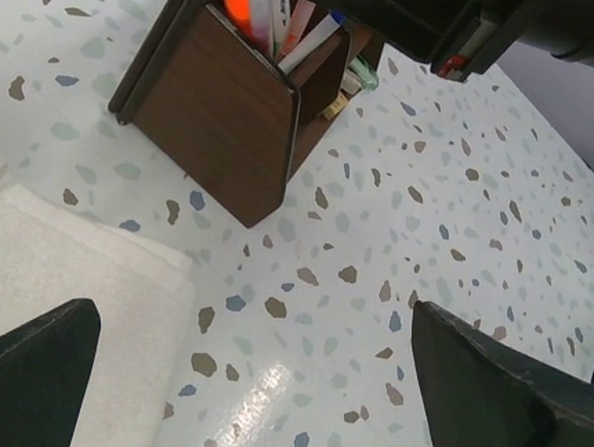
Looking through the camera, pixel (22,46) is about 0.37 meters away.
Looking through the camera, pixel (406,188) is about 0.52 meters away.
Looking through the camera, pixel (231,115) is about 0.34 meters away.
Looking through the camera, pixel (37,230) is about 0.30 meters away.
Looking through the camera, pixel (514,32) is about 0.24 meters away.
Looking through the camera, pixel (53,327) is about 0.12 meters away.
